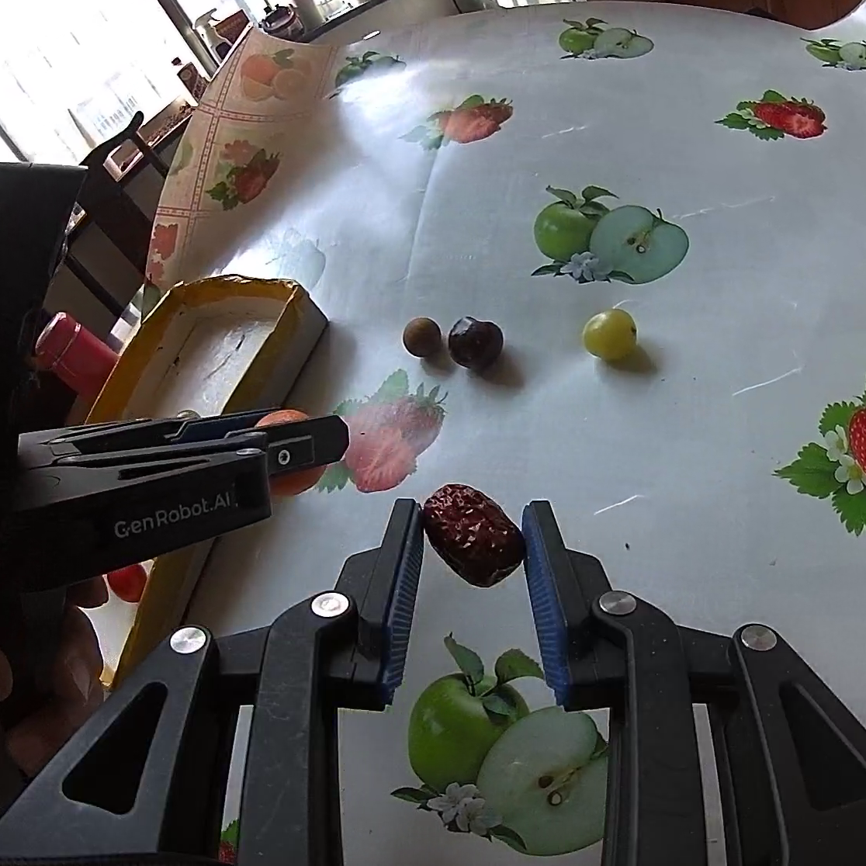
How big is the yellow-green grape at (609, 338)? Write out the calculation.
Physical size ≈ 2.4 cm
Opposite edges: (609, 310), (609, 360)
Size in the image = 360 - 310 = 50 px
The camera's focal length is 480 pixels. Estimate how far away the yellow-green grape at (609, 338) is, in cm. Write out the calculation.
Depth = focal length · physical size / size in the image = 480 · 2.4 / 50 = 23.0 cm
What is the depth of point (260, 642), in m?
0.069
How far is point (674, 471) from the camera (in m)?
0.182
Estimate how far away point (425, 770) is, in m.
0.143
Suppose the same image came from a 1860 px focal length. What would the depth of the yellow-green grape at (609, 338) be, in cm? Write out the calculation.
Depth = focal length · physical size / size in the image = 1860 · 2.4 / 50 = 89.3 cm
